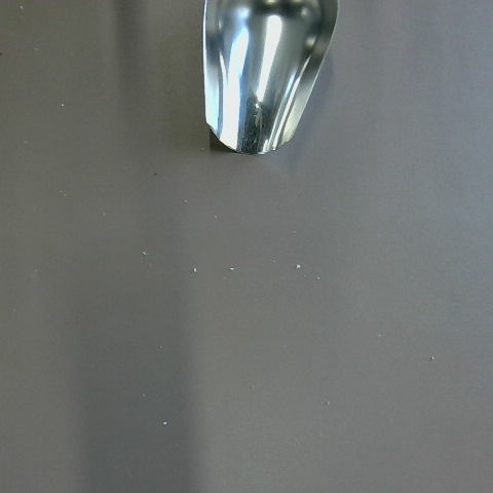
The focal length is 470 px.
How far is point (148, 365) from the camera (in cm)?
37.2
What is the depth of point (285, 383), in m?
0.364
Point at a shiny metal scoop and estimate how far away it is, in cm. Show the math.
Location: (264, 72)
Opposite edges: (203, 77), (317, 77)
Size in the image = 317 - 203 = 114 px
Real size: about 8.5 cm
Distance = focal length * real size / size in the image = 470 * 8.5 / 114 = 35.0 cm
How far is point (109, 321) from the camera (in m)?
0.376
